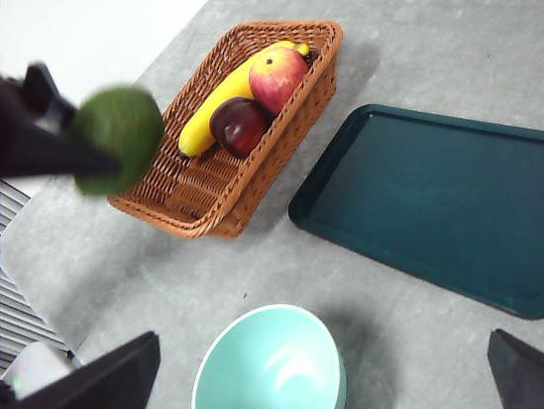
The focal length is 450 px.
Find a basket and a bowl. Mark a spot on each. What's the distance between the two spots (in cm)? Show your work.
Basket: at (259, 171), depth ≈ 46.0 cm
Bowl: at (269, 389), depth ≈ 37.4 cm
Difference in the image plane ≈ 19.6 cm
Depth difference = 46.0 − 37.4 = 8.6 cm
Straight-line distance = √(difference in the image plane² + depth difference²) = √(19.6² + 8.6²) = 21.4 cm
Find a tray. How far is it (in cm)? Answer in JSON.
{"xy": [465, 208], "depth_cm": 38.3}
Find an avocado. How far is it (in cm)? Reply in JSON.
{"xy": [120, 137], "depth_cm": 28.0}
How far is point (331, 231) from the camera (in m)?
0.428
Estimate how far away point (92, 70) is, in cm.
76.1
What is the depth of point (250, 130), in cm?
48.2
